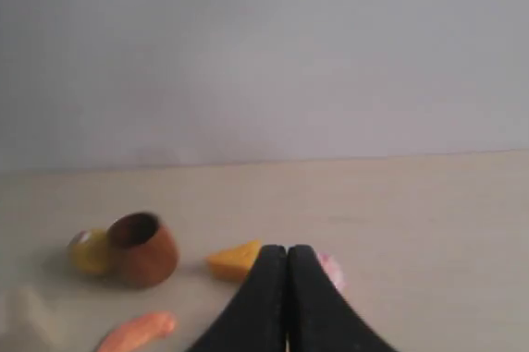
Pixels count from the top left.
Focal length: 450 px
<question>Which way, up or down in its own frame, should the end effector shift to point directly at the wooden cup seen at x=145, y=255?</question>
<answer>To aim directly at the wooden cup seen at x=145, y=255, the end effector must shift, in its own frame, down.</answer>
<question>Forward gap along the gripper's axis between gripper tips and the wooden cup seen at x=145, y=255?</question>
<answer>Measured along the approach axis, the fingertips are short of the wooden cup seen at x=145, y=255 by 350 millimeters.</answer>
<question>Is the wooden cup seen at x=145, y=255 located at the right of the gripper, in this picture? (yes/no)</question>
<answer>no</answer>
